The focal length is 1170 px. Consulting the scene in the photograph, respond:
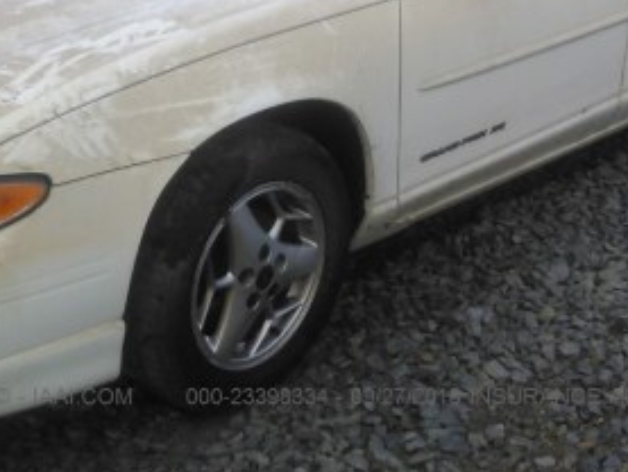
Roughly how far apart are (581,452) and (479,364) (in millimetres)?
429

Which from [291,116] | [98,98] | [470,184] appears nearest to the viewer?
[98,98]

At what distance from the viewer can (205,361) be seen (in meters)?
2.91

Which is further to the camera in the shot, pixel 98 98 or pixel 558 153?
pixel 558 153

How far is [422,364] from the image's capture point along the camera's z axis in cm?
335

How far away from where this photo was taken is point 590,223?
422 cm

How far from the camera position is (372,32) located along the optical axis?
3124 mm

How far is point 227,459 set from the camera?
2.90m

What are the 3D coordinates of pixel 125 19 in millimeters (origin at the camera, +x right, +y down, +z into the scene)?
(-462, -534, 2840)

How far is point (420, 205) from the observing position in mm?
3477

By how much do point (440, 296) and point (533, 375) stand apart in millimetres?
475

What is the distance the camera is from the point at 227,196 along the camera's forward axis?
280cm

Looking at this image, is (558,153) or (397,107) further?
(558,153)

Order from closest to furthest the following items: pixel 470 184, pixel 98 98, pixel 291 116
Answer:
1. pixel 98 98
2. pixel 291 116
3. pixel 470 184

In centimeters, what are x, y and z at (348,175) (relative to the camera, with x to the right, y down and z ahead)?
(9, -17, 328)

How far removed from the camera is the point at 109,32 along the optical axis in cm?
276

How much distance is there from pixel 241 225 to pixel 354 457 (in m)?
0.62

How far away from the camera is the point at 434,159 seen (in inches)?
135

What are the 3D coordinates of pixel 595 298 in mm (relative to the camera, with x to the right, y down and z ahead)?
(842, 181, 3722)

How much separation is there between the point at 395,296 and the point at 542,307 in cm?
43

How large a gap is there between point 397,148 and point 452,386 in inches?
25.7

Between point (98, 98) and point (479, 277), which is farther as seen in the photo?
point (479, 277)

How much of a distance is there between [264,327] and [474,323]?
29.5 inches
